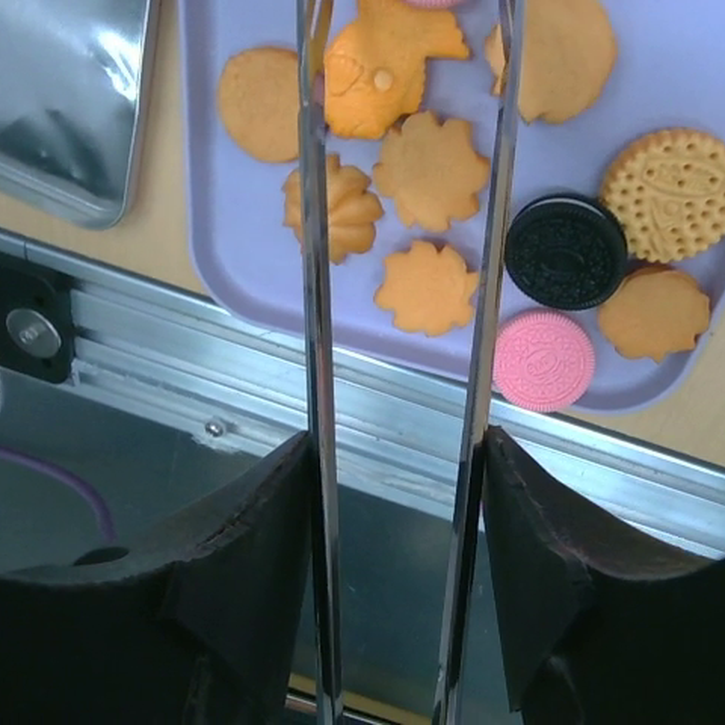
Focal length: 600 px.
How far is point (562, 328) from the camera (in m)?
0.25
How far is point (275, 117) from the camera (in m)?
0.23
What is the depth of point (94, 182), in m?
0.27
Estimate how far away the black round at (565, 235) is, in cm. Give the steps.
True size ~ 4.4 cm
Edges: (565, 195), (565, 308)
Apparent size = 308 - 195 = 113 px
Depth = focal length * true size / apparent size = 600 * 4.4 / 113 = 23.4 cm
